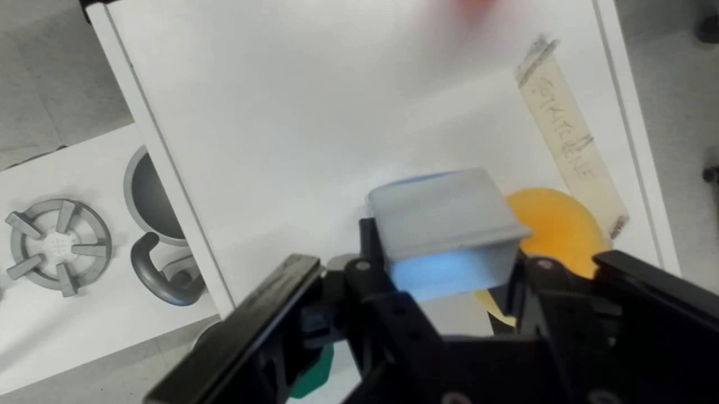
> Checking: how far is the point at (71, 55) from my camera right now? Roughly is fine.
96 cm
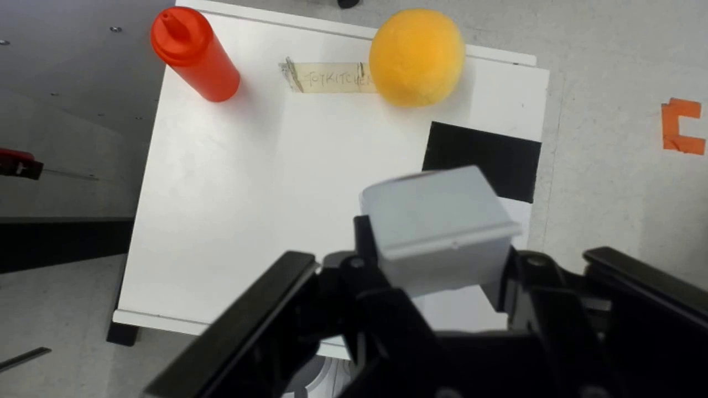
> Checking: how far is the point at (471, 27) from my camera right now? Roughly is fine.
115 cm
